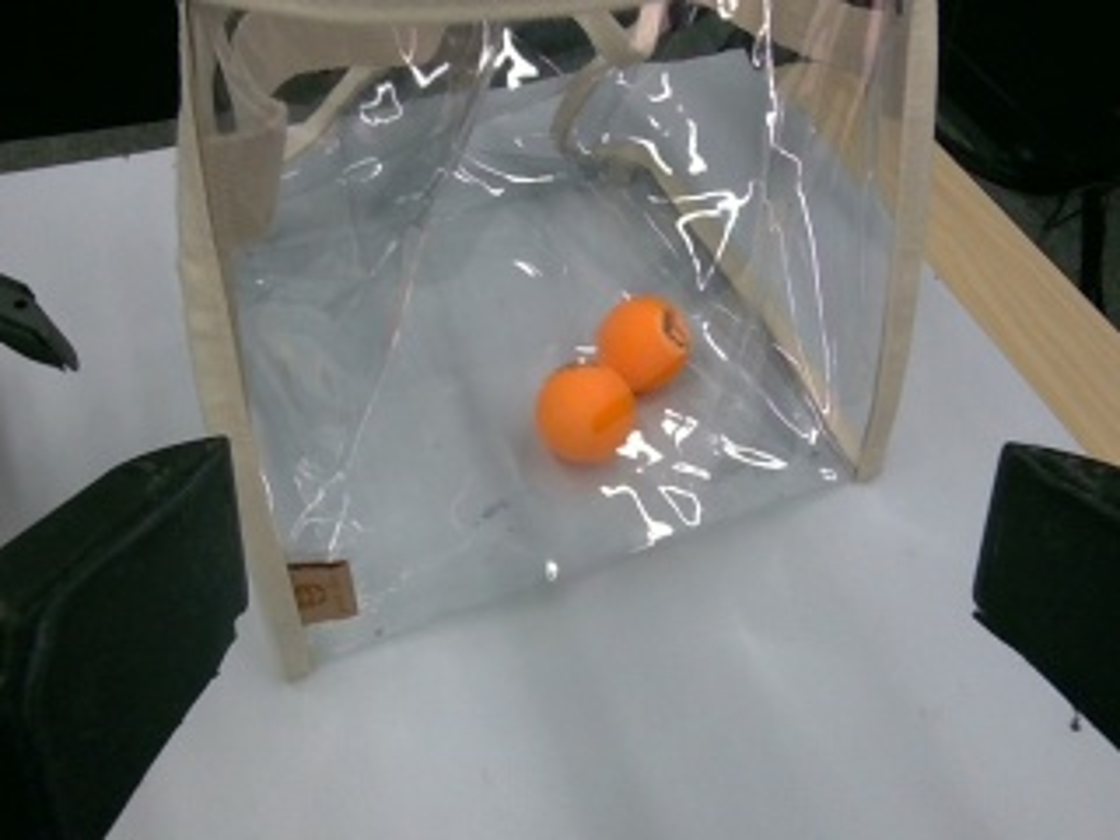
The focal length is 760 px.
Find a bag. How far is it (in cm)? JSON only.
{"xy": [481, 173], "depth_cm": 40.1}
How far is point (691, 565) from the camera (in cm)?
29.8
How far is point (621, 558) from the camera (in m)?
0.297
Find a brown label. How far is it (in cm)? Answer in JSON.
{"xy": [320, 582], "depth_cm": 23.2}
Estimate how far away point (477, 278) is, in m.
0.365
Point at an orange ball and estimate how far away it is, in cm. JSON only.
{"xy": [586, 404], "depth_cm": 30.2}
